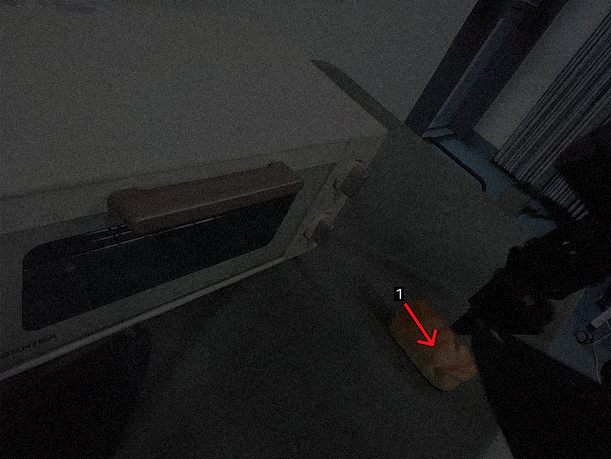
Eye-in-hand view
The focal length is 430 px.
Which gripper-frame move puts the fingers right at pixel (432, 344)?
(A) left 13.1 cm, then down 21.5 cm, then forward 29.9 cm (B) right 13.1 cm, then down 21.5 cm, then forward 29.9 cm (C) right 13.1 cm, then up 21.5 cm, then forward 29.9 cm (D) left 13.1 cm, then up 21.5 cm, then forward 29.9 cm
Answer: B
